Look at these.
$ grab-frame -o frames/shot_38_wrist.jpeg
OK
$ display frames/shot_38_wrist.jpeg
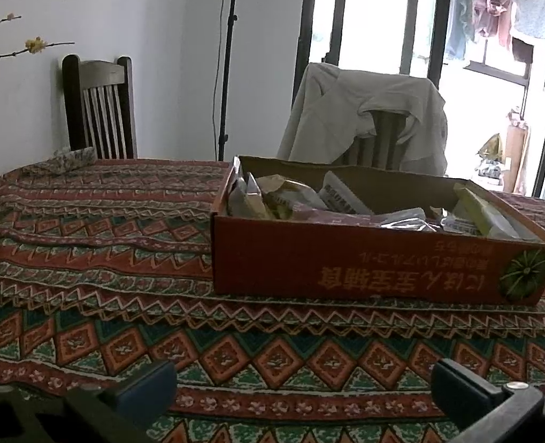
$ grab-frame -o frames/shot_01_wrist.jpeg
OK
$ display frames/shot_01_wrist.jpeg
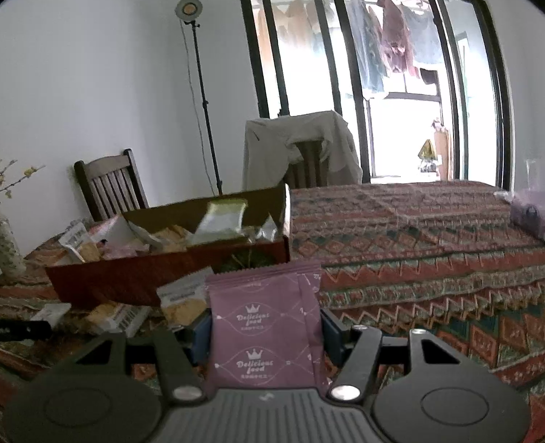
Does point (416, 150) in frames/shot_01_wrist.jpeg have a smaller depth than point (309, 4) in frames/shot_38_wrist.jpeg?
no
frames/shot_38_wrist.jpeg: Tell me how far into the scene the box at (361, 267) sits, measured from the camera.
approx. 0.32 m
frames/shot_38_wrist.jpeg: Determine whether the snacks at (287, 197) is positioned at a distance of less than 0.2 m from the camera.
no
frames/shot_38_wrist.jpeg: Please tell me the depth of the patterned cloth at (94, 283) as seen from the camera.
approx. 0.33 m
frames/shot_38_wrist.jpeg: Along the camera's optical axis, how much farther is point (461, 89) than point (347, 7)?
approx. 1.51 m
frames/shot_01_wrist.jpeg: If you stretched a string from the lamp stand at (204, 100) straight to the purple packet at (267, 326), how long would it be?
approx. 1.83 m
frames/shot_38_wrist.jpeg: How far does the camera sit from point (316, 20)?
approx. 1.97 m
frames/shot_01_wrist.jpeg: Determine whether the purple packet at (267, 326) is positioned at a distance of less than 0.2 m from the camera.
yes
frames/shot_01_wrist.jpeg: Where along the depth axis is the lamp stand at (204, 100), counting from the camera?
approx. 1.65 m
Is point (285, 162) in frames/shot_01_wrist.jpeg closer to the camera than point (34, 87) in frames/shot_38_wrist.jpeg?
no
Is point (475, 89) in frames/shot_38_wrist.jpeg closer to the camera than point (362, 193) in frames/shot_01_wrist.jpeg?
no
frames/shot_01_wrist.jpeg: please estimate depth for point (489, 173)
approx. 2.02 m
